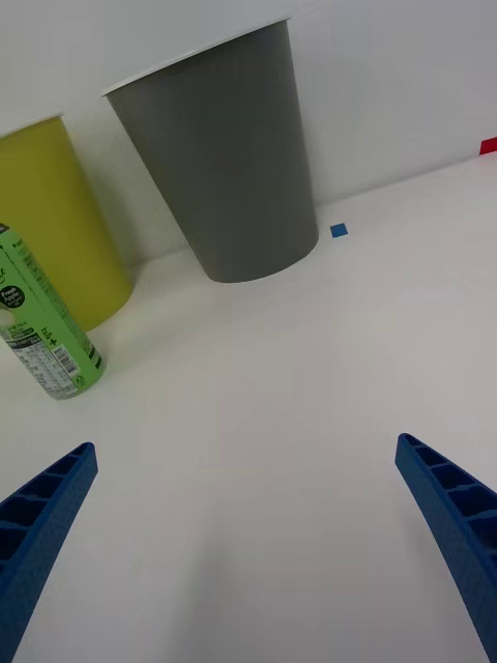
The surface at (75,408) lies at roughly 39 cm from the camera.
The camera depth at the surface at (93,412) is 37 cm.
The direct distance between the surface at (75,408) and the surface at (173,401) works out to 11 cm.
distance from the surface at (395,451) to the surface at (464,163) is roughly 49 cm
From the lens, the surface at (321,284) is about 42 cm away.
The depth of the surface at (173,401) is 35 cm.
Straight-line distance, the surface at (150,2) to the surface at (93,412): 46 cm.
Weighing the surface at (464,163) against the surface at (150,2) for camera distance, the nearer is the surface at (150,2).
